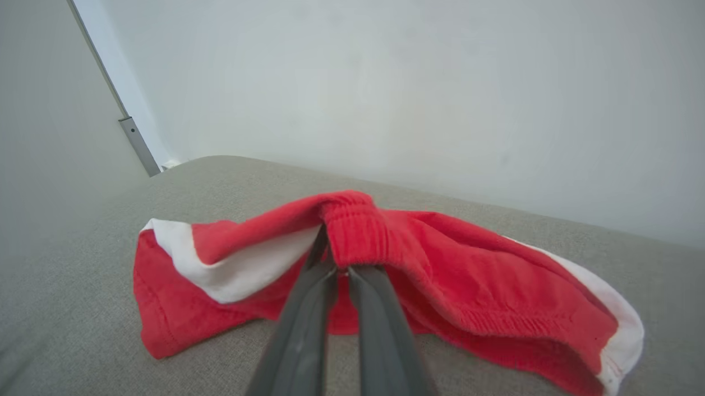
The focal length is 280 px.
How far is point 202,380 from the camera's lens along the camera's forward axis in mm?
174

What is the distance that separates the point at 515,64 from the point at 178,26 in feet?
2.428

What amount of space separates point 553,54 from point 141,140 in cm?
117.5

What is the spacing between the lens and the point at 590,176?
37.8cm

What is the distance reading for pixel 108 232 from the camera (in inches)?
11.97

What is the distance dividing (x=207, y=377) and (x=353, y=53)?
476 mm

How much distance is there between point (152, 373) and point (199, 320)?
42mm

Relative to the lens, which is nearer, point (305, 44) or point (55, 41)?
point (305, 44)

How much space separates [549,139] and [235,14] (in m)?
0.614

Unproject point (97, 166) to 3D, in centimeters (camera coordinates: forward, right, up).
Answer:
(87.2, -83.6, 10.3)

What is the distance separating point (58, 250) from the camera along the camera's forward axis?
0.295 m

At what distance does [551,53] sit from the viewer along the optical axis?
33.1cm

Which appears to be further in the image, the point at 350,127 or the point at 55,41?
the point at 55,41

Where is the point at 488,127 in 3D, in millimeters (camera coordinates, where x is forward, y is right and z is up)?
(419, 206, 108)

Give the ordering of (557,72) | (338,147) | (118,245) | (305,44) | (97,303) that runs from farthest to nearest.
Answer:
1. (338,147)
2. (305,44)
3. (557,72)
4. (118,245)
5. (97,303)

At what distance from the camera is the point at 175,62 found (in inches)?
28.50

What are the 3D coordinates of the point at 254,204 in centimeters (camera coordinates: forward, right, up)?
(31.4, -11.2, -0.7)

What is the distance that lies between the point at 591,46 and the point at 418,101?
0.224 m

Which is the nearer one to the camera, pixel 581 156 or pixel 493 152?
pixel 581 156

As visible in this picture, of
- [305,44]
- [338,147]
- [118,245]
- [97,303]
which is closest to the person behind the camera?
[97,303]

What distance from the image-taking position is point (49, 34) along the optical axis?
27.04 inches

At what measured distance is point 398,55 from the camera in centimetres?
43.0

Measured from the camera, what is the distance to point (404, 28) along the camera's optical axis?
1.326 feet
